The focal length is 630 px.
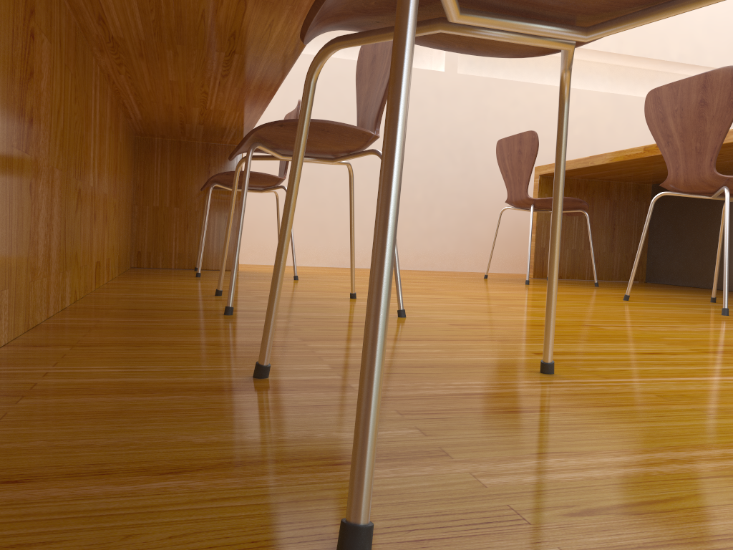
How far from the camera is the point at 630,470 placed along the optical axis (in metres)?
0.45

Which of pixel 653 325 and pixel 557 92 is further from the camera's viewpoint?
pixel 557 92

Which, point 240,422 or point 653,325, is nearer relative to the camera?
point 240,422

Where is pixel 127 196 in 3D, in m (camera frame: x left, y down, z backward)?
(0.92, -0.30, -2.45)

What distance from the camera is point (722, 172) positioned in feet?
9.74

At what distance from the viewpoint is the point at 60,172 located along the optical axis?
45.0 inches

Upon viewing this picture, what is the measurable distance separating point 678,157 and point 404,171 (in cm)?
201

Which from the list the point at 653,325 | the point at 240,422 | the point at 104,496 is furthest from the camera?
the point at 653,325

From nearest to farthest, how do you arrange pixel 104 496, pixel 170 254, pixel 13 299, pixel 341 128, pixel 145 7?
pixel 104 496, pixel 13 299, pixel 145 7, pixel 341 128, pixel 170 254

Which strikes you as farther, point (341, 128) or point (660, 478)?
point (341, 128)

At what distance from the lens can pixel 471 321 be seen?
133cm

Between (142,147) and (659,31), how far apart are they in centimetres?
347

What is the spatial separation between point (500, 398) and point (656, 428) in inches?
5.9

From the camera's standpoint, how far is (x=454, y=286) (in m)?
2.48

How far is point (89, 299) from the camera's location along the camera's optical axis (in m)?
1.40

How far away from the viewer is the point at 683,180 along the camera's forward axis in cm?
195

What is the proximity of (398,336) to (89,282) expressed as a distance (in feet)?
2.83

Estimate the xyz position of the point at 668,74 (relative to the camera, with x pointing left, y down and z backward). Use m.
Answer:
(-2.16, -1.43, -4.54)

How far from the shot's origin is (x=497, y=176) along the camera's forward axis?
157 inches

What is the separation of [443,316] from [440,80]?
2762mm

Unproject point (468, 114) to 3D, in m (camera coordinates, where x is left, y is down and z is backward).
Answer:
(-0.63, -0.98, -3.90)

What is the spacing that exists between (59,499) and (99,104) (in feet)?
4.80

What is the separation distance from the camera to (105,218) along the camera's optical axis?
180cm
